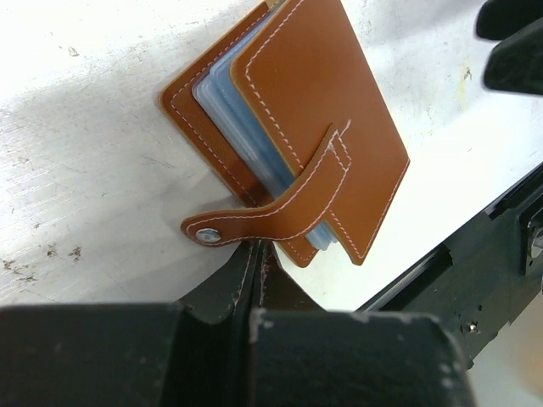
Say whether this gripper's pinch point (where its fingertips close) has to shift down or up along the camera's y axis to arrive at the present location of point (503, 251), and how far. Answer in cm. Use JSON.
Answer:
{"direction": "down", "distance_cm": 2.2}

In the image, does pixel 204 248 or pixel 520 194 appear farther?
pixel 520 194

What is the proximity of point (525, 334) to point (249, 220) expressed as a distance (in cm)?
41.6

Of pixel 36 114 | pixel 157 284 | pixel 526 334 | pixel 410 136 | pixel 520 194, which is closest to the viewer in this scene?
pixel 36 114

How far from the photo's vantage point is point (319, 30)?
0.11 metres

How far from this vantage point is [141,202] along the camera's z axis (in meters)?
0.12

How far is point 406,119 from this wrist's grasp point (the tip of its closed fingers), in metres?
0.11

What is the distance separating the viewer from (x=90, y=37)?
0.333 feet

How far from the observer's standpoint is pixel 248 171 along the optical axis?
0.13m

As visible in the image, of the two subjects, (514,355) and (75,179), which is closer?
(75,179)

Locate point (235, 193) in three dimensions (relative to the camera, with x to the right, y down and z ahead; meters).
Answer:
(-0.014, -0.006, 0.137)

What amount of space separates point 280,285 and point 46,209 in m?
0.08

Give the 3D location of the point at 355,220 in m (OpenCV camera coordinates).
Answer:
(0.036, 0.005, 0.139)

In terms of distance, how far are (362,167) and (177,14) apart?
90mm

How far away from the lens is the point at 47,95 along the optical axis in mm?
100

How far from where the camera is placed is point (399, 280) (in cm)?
22.7

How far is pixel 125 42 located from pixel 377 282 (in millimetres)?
183

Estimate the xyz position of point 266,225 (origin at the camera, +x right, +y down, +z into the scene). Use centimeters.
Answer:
(-0.1, 0.6, 11.6)

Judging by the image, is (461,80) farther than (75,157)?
Yes

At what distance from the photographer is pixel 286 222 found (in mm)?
115

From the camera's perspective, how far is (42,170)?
0.10 m

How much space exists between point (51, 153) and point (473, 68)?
9.05 inches

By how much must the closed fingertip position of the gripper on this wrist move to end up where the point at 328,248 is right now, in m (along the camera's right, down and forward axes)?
(0.037, 0.005, 0.030)

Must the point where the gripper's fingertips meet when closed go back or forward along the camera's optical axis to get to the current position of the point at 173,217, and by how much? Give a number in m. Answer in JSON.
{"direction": "back", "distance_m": 0.019}

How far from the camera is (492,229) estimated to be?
0.28 meters

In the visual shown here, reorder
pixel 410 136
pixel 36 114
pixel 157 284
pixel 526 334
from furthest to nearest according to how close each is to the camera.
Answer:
pixel 526 334
pixel 410 136
pixel 157 284
pixel 36 114

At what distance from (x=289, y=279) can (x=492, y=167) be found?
22.5 cm
